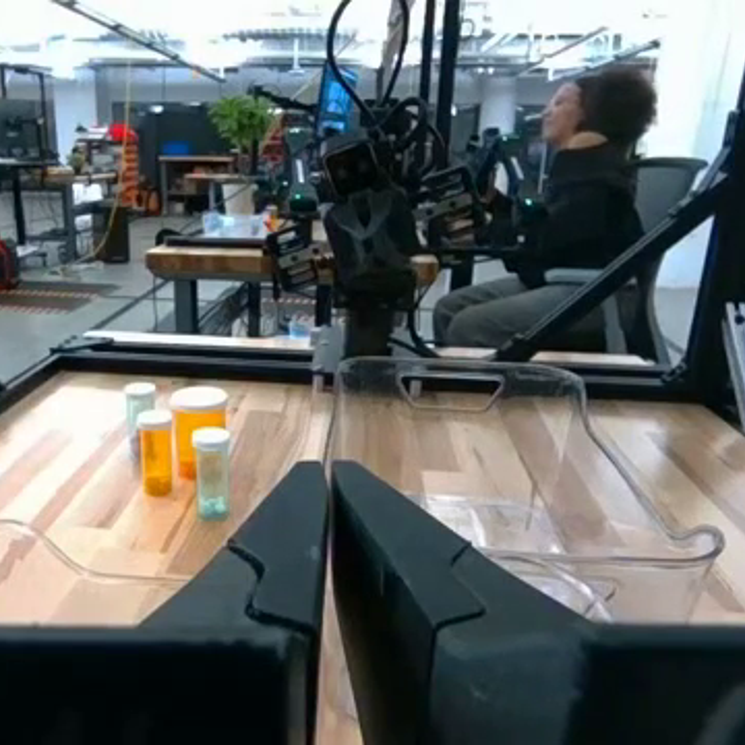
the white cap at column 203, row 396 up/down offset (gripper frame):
Down: 13.7 centimetres
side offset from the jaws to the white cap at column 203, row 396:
Left: 6.7 centimetres
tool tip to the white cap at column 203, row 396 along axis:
39.0 centimetres
